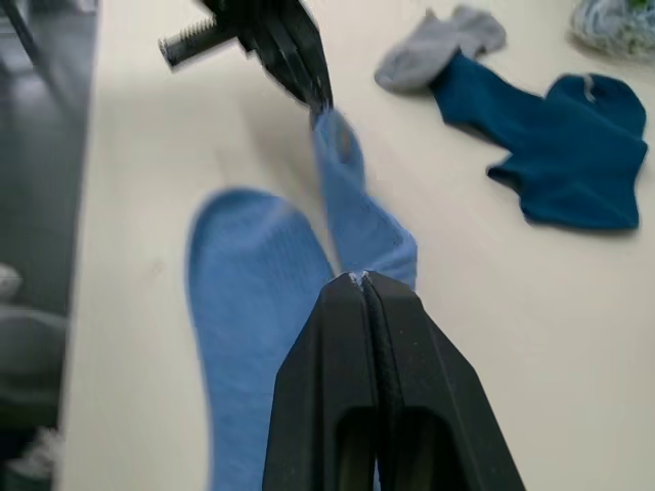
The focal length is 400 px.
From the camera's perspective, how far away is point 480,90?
0.324m

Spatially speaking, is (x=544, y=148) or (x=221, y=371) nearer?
(x=221, y=371)

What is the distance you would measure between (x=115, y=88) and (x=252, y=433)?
0.331 metres

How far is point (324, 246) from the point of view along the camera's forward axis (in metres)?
0.235

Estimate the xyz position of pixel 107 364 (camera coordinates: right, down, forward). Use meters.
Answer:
(-0.105, 0.057, 0.190)

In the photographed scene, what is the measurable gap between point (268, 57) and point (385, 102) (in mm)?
164

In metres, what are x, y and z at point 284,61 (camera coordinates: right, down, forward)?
(-0.022, -0.092, 0.200)

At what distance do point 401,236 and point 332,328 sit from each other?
86mm

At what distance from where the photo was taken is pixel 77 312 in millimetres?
209

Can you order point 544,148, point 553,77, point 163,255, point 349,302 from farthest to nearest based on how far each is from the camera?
1. point 553,77
2. point 544,148
3. point 163,255
4. point 349,302

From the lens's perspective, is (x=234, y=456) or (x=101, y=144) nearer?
(x=234, y=456)

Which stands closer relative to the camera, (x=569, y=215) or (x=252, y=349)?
(x=252, y=349)

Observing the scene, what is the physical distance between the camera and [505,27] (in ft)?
1.478

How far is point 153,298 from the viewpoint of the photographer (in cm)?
21.5

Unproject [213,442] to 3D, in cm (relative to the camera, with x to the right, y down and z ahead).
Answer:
(-4.8, 8.3, 16.6)

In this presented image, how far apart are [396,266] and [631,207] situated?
0.213 m

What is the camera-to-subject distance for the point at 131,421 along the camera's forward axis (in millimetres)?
173

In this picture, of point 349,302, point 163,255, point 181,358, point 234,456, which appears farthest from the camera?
point 163,255

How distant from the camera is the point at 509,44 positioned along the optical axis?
422 mm

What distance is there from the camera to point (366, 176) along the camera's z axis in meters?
0.279

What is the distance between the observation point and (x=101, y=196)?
0.266 m

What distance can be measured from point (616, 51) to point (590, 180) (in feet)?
0.770
